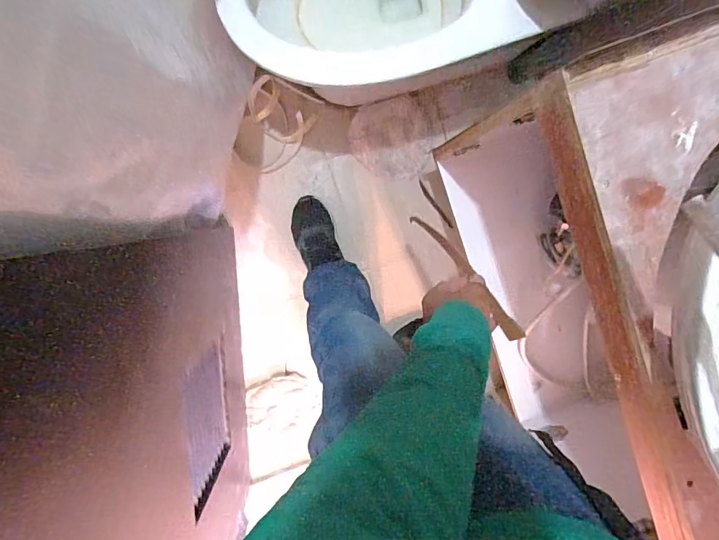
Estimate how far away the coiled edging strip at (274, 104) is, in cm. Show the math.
Edge pixels: (307, 92), (261, 173)
Physical size ~ 21.6 cm
Size in pixels = sqrt((307 - 261)**2 + (173 - 92)**2) = 93 px
Focal length ~ 450 px
Distance from the camera = focal length * physical size / size in pixels = 450 * 21.6 / 93 = 104.5 cm
